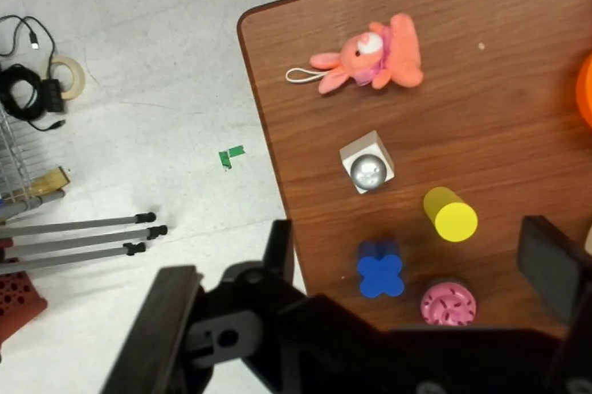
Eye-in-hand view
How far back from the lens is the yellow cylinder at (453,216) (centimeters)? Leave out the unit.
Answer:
30.3
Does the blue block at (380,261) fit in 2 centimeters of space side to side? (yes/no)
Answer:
No.
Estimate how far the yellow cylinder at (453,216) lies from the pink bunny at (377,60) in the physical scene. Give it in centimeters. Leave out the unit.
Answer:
13.1
